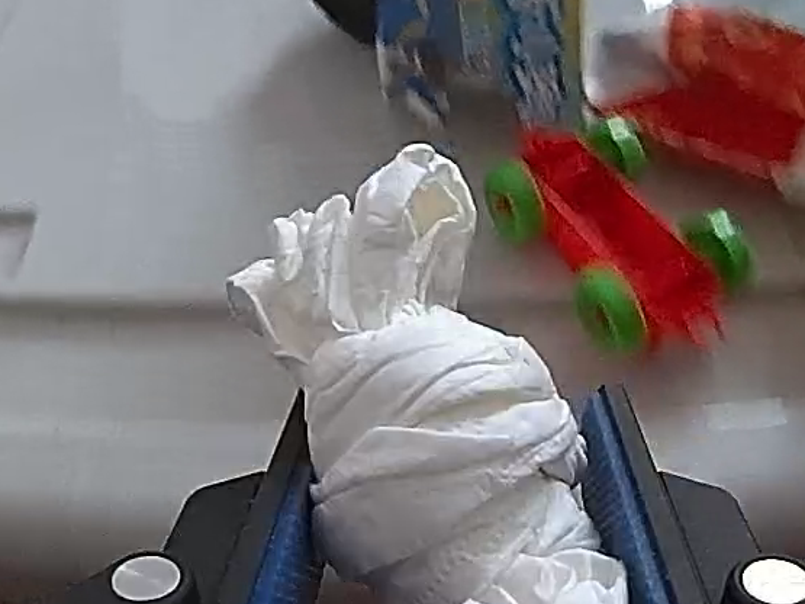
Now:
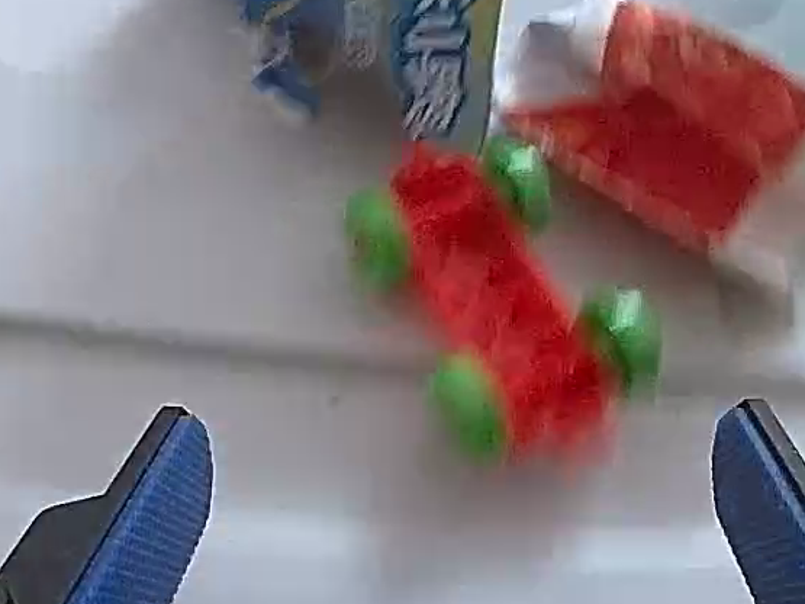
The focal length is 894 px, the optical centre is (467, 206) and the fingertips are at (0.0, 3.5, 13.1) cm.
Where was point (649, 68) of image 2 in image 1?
[704, 53]
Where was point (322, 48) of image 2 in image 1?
[446, 63]
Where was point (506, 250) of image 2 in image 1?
[618, 196]
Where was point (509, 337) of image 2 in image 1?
[634, 250]
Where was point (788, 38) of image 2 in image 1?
out of view
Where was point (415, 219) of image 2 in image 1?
[543, 180]
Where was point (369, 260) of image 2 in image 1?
[511, 216]
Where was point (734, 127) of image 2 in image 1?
[779, 87]
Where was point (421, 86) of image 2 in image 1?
[529, 84]
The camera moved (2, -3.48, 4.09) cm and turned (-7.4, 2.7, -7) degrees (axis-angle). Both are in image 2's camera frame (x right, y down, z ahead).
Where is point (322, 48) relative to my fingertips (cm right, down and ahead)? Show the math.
Match in image 1: (446, 63)
Lens distortion: small
With the camera's turn undone = (446, 63) rotated by (7.4, -2.7, 7) degrees = (428, -63)
Shift in y = -63 − 48 = -111 px
Pixels from centre = -63 − 206 = -269 px
Depth = (focal length × move down − pixels from centre × move ahead) ÷ shift = (894 × (-3.48) − (-269) × 4.09) ÷ (-111) = (-3111.12 − (-1100.21)) ÷ (-111) = -2010.91 ÷ (-111) = 18.1 cm
Right of the camera = (x − centre x) × depth ÷ focal length = (322 − 467) × 18.1 ÷ 894 = -2.9 cm
Down from the camera = (y − centre y) × depth ÷ focal length = (48 − 206) × 18.1 ÷ 894 = -3.2 cm
Offset = (right, down, depth) − fingertips = (-2.9, -3.2, 18.1) − (0.0, 3.5, 13.1) = (-2.9, -6.7, 5.0) cm
Would closing now pinch that exact spot? no
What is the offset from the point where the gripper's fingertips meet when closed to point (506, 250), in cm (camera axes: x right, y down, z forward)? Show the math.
Match in image 1: (618, 196)
Lens distortion: small
With the camera's turn undone = (618, 196) rotated by (7.4, -2.7, 7) degrees = (583, 96)
Shift in y = 96 − 250 = -154 px
Pixels from centre = 96 − 206 = -110 px
Depth = (focal length × move down − pixels from centre × move ahead) ÷ shift = (894 × (-3.48) − (-110) × 4.09) ÷ (-154) = (-3111.12 − (-449.9)) ÷ (-154) = -2661.22 ÷ (-154) = 17.3 cm
Right of the camera = (x − centre x) × depth ÷ focal length = (506 − 467) × 17.3 ÷ 894 = 0.8 cm
Down from the camera = (y − centre y) × depth ÷ focal length = (250 − 206) × 17.3 ÷ 894 = 0.9 cm
Offset = (right, down, depth) − fingertips = (0.8, 0.9, 17.3) − (0.0, 3.5, 13.1) = (0.8, -2.6, 4.2) cm
Would closing now pinch that exact spot? no
